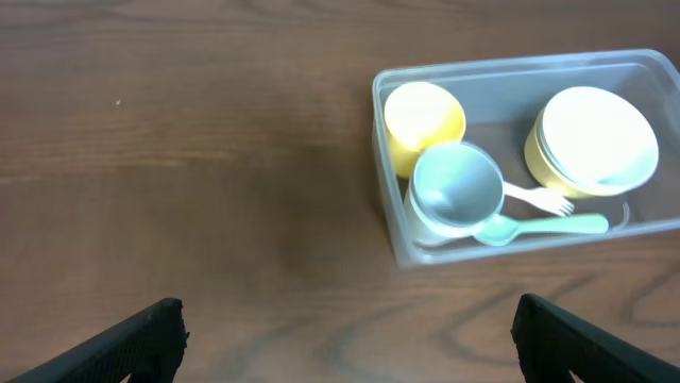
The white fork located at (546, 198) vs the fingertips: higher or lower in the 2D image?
higher
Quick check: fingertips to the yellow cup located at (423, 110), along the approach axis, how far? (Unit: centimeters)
about 28.6 cm
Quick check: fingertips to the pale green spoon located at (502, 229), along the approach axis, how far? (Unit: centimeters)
about 24.3 cm
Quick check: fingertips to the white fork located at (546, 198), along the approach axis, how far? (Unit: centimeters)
about 27.2 cm
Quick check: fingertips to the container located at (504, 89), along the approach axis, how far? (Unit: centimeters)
about 31.8 cm
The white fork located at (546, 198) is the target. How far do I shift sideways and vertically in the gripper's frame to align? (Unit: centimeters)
right: 22.9 cm / down: 10.4 cm
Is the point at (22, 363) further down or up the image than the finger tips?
down
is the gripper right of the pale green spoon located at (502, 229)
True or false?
false
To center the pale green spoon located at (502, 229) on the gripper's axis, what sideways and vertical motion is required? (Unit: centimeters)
right: 17.1 cm / down: 12.6 cm
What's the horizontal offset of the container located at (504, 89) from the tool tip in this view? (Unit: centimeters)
right: 17.8 cm
